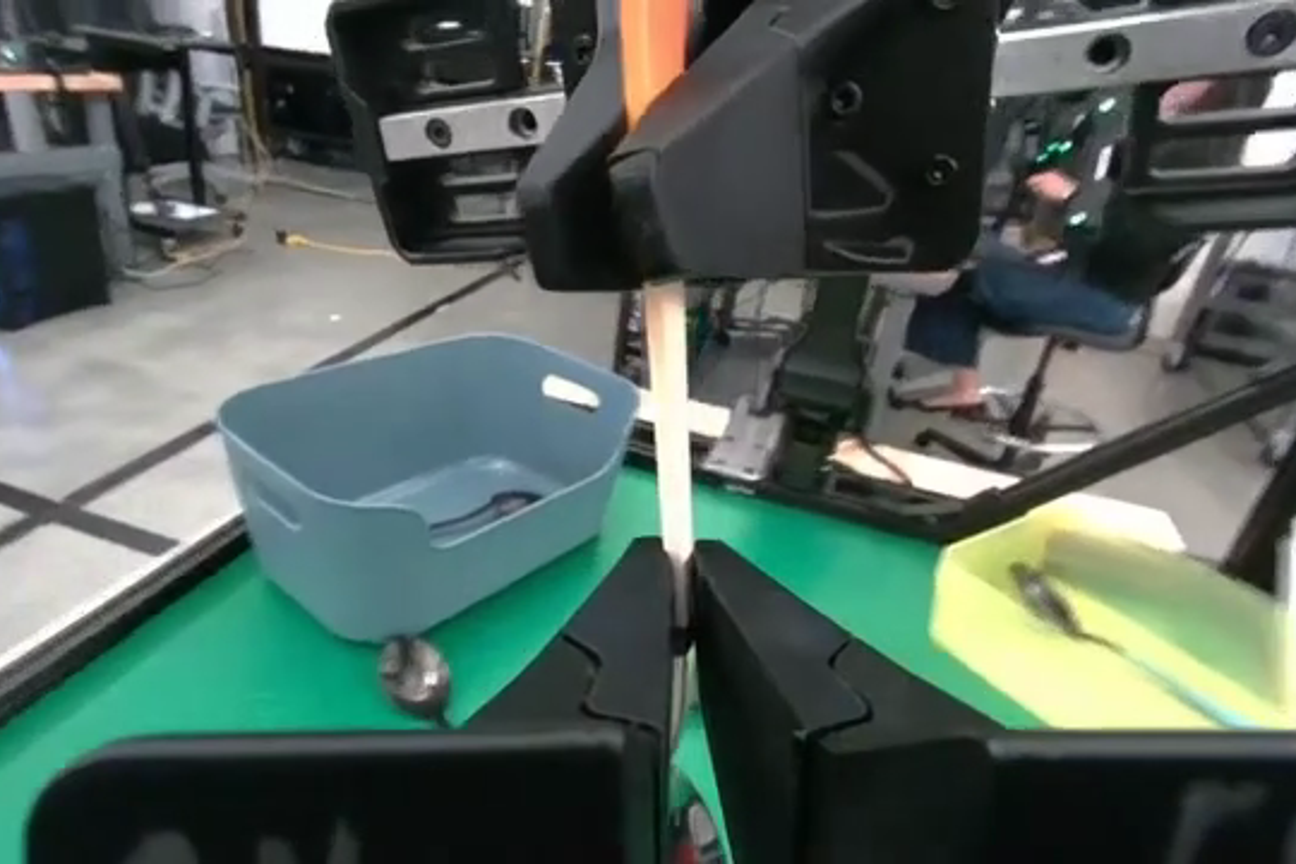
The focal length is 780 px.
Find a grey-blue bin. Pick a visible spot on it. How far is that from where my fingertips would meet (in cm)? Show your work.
Where the fingertips would meet: pixel (682, 575), depth ≈ 11.0 cm
Grey-blue bin: pixel (375, 445), depth ≈ 60.6 cm
Forward = object depth - fingertip depth = 60.6 - 11.0 = 49.6 cm
Right of the fingertips ≈ -19.3 cm
Down from the fingertips ≈ -1.5 cm
Distance = √(forward² + right² + down²) = √(49.6² + (-19.3)² + (-1.5)²) = 53.2 cm
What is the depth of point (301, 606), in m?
0.50
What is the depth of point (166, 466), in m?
2.11
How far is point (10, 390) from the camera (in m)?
2.37
